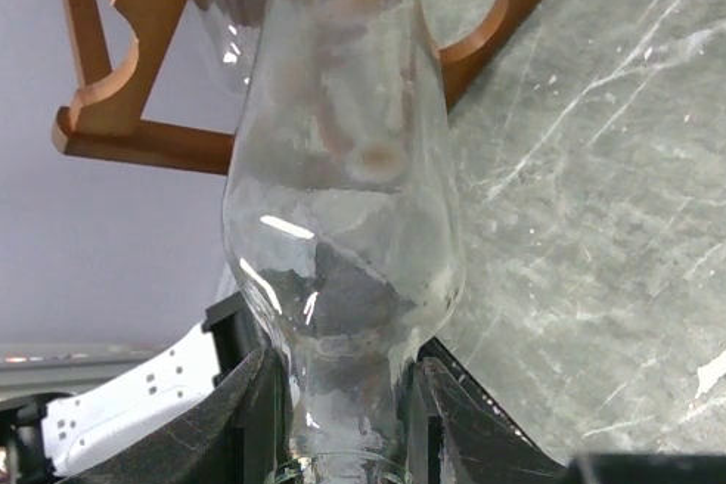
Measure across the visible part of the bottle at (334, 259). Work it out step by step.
Real size ≈ 5.4 cm
Opposite edges: (234, 270), (461, 246)
Apparent size = √((461 - 234)² + (270 - 246)²) = 228 px
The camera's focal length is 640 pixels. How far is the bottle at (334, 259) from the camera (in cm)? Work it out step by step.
Distance = focal length × real size / apparent size = 640 × 5.4 / 228 = 15.2 cm
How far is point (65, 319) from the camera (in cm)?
76.1
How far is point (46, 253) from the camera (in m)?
0.699
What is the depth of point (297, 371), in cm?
13.4
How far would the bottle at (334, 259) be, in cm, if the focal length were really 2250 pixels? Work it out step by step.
Distance = focal length × real size / apparent size = 2250 × 5.4 / 228 = 53.3 cm
